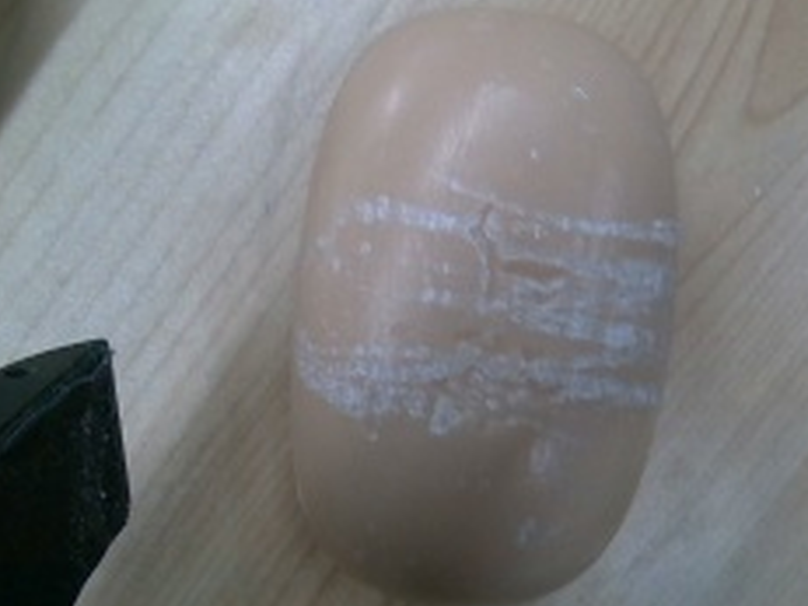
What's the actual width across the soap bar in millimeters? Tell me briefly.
That'd be about 55 mm.
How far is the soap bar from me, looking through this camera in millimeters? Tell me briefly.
It's 106 mm away.
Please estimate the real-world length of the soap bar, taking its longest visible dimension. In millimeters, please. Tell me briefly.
Around 90 mm long.
